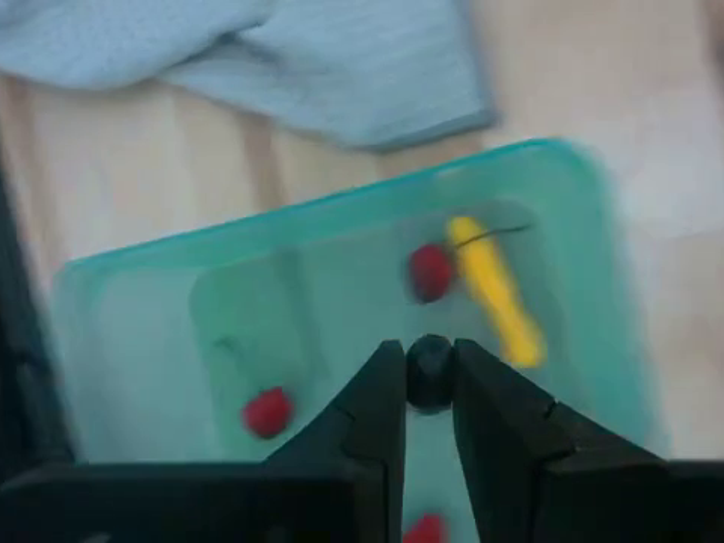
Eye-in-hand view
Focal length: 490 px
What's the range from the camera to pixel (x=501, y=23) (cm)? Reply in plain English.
Seen from the camera, pixel (x=501, y=23) lies at a depth of 19.6 cm.
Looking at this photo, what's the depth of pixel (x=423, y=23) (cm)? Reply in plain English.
In camera coordinates, pixel (x=423, y=23) has a depth of 18.8 cm.
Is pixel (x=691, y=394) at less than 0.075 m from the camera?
Nope
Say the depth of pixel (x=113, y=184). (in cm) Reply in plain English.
The range from the camera to pixel (x=113, y=184) is 23.9 cm.
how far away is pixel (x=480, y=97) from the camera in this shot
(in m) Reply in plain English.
Along the camera's viewing axis, pixel (x=480, y=97) is 0.193 m out.
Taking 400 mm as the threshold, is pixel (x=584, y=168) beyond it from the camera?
Nope
